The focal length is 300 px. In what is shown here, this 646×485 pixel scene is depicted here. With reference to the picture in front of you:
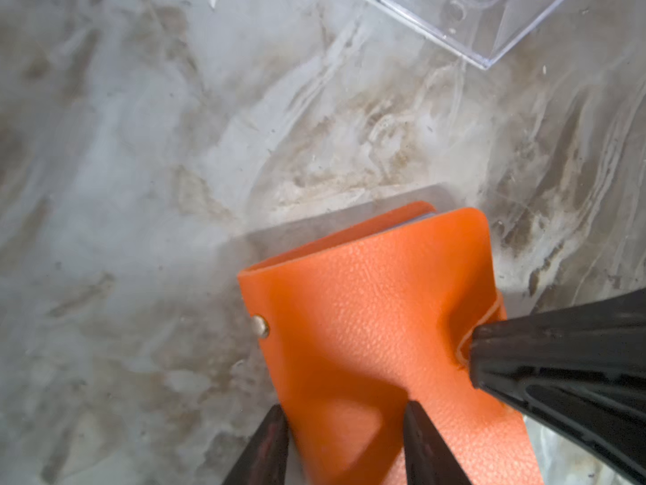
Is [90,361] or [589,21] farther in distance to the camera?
[589,21]

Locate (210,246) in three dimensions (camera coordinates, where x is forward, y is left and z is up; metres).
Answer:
(0.094, 0.033, -0.001)

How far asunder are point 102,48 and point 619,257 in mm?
196

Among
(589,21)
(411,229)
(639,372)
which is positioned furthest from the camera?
(589,21)

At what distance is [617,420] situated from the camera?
0.236ft

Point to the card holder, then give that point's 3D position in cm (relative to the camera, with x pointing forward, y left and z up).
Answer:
(376, 332), at (8.7, -1.6, -2.5)

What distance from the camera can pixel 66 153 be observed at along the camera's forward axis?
0.285ft

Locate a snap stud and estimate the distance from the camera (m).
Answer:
(261,326), 0.083 m

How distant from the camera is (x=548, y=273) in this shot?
0.375 feet

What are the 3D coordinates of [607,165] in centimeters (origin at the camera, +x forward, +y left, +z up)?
(11.7, -11.8, 3.0)

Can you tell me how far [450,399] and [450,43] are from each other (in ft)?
0.37

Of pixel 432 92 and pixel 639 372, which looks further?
pixel 432 92

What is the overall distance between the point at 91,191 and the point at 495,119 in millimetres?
131

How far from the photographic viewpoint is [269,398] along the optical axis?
0.322ft

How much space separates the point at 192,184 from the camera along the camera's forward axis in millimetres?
92

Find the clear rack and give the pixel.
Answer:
(477, 16)

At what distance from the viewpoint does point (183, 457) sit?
9.5 cm

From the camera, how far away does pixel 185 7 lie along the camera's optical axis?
9.0 cm

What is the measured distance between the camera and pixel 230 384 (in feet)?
0.32
